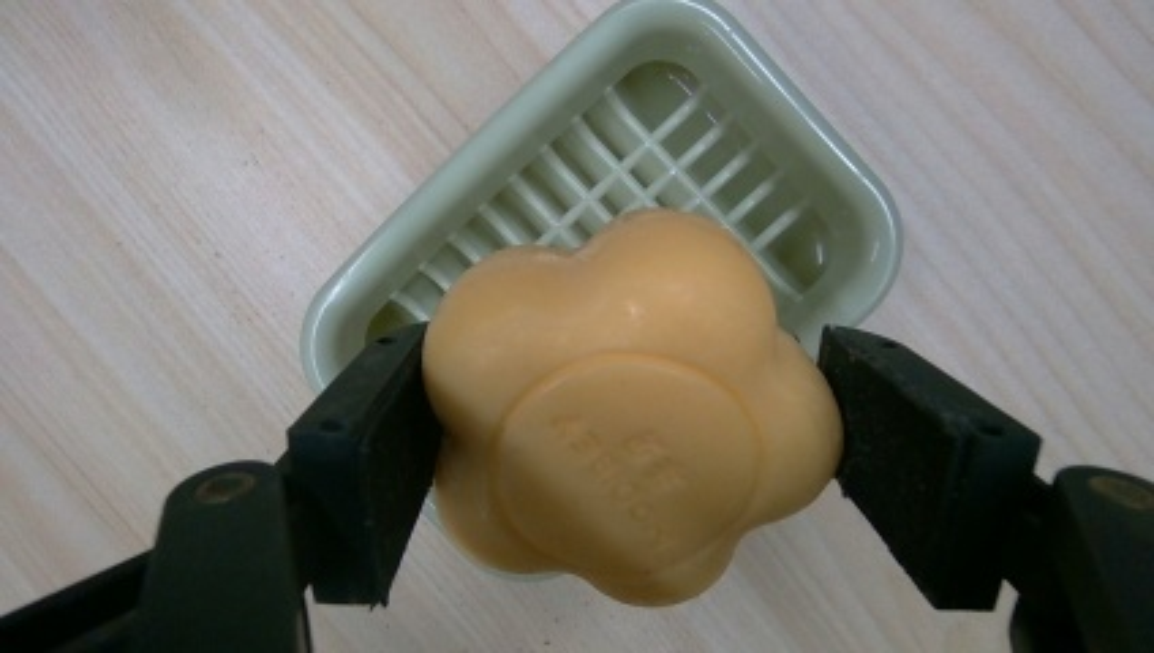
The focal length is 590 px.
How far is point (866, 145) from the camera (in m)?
0.15
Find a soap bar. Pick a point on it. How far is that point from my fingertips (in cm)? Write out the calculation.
Where the fingertips would meet: pixel (622, 371), depth ≈ 11.2 cm
Soap bar: pixel (630, 398), depth ≈ 7.2 cm
Ahead = object depth - fingertip depth = 7.2 - 11.2 = -4.0 cm
Right of the fingertips ≈ -0.2 cm
Down from the fingertips ≈ 0.0 cm
Straight-line distance = √(ahead² + right² + down²) = √((-4.0)² + (-0.2)² + 0.0²) = 4.0 cm
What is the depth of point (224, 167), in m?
0.16
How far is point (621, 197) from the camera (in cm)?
14.0
